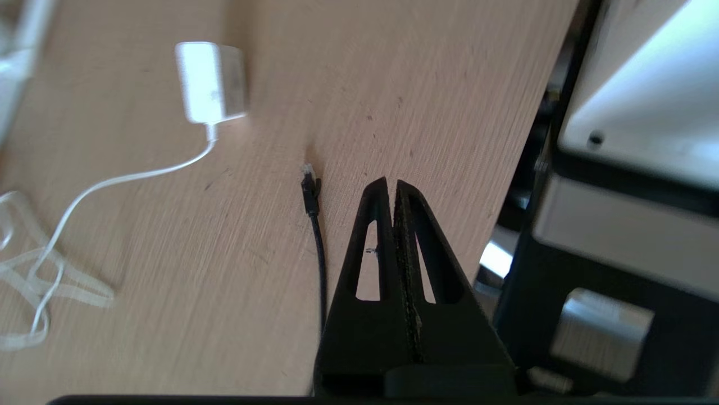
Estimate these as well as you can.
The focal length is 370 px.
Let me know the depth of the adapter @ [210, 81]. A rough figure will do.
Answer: 0.27 m
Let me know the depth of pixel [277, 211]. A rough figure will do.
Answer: 0.32 m
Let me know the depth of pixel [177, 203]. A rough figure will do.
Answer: 0.33 m
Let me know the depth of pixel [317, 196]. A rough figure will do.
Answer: 0.31 m
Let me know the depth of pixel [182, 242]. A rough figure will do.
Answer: 0.33 m
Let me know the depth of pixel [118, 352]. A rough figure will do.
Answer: 0.33 m
